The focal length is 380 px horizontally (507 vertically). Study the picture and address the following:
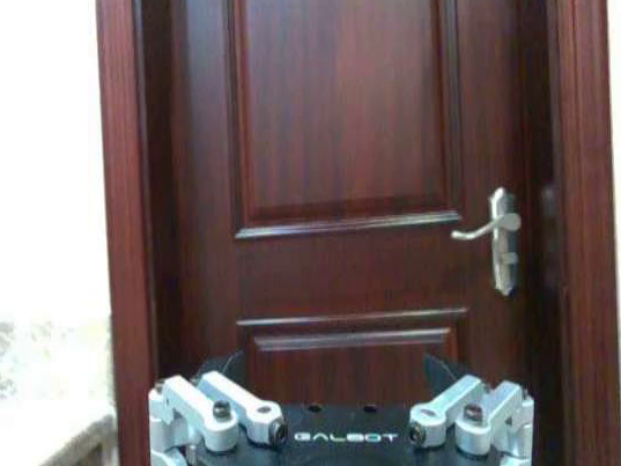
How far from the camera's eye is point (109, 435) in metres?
0.62

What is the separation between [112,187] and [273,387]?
39.3 cm

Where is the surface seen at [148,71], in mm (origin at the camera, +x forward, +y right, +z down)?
(668, -287, -215)

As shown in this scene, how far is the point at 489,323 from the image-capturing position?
2.202ft

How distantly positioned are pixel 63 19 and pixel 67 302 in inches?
15.17

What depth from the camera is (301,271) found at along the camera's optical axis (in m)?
0.71

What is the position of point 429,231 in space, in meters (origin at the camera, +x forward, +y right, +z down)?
(0.686, 0.217, -0.001)

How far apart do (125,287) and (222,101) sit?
1.014 feet

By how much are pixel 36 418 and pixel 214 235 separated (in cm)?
35.9

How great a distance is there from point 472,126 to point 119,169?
0.62 metres

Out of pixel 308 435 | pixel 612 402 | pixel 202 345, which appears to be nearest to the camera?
pixel 308 435

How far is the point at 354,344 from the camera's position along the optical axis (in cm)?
69.8

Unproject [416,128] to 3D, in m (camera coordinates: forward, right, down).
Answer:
(0.689, 0.195, -0.143)

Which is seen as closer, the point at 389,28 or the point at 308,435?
the point at 308,435

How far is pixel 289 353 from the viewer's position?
711 mm

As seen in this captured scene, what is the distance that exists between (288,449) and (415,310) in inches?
23.53

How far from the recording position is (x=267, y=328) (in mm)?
715

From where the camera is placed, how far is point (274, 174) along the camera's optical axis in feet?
2.35

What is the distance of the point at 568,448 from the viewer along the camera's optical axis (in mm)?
562

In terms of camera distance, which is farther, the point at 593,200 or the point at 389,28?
the point at 389,28

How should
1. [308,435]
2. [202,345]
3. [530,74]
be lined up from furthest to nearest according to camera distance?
[202,345]
[530,74]
[308,435]

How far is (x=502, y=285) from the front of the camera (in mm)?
660
